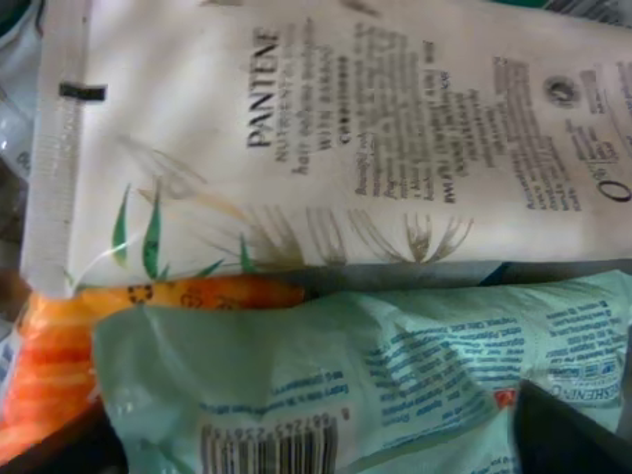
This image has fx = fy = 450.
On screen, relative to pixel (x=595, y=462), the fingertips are higher.
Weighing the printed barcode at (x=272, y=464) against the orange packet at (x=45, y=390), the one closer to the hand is the printed barcode.
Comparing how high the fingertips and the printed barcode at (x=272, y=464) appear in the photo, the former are higher.
